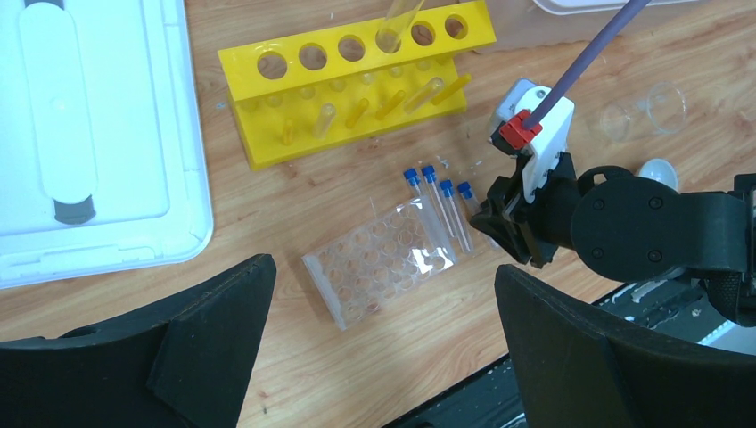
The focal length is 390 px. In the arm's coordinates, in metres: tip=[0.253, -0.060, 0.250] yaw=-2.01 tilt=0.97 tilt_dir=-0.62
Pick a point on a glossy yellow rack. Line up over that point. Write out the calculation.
Glossy yellow rack: pixel (292, 113)
Spot straight below the gripper: (324, 253)
Offset right in the image ≈ -0.034 m
Offset up in the image ≈ 0.132 m
Image right, in the arm's axes = (cos(yaw), sin(yaw)) = (cos(-2.01), sin(-2.01)) = (-0.425, -0.905)
Image up, in the arm's axes = (-sin(yaw), cos(yaw)) = (0.905, -0.425)
Move = offset right * image right + offset up * image up = -0.034 * (-0.425, -0.905) + 0.132 * (0.905, -0.425) = (0.134, -0.025) m
Target = tip + move = (0.253, -0.060) + (0.134, -0.025) = (0.387, -0.085) m
Length of the move = sqrt(0.134^2 + (-0.025)^2) = 0.136 m
Lined up before moving (within 0.02 m)? 0.136 >= 0.02, so no
